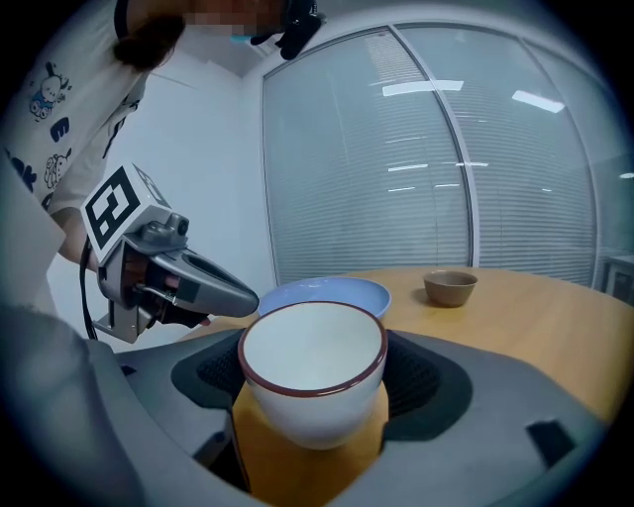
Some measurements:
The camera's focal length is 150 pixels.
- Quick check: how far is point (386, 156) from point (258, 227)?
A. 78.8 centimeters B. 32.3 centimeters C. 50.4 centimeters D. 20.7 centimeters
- A. 78.8 centimeters
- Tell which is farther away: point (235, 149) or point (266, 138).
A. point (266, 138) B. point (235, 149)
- A. point (266, 138)
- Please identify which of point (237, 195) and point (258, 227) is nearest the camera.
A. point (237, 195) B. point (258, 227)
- A. point (237, 195)
